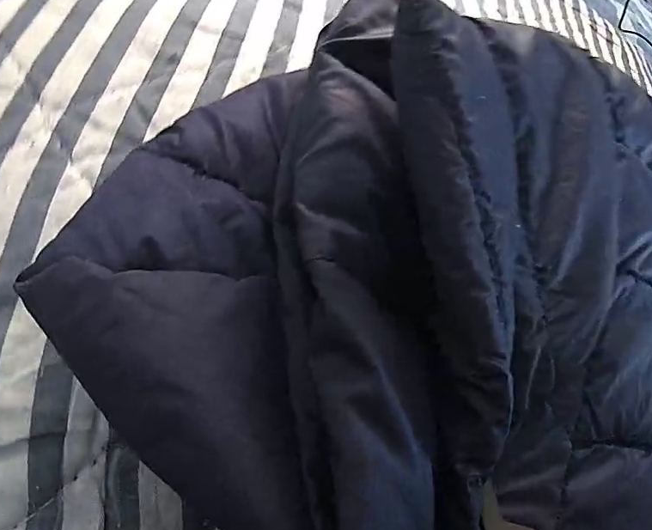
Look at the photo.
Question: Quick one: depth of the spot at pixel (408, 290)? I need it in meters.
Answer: Roughly 0.118 meters.

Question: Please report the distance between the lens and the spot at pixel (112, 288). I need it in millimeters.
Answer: It's about 110 millimeters away.

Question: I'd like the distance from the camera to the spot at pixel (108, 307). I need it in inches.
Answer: The spot at pixel (108, 307) sits about 4.3 inches away.

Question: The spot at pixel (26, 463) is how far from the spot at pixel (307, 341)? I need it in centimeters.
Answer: Estimated: 11.1 centimeters.

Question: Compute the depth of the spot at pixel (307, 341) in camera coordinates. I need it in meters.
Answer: Around 0.107 meters.

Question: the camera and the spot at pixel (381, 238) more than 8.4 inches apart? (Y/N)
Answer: N

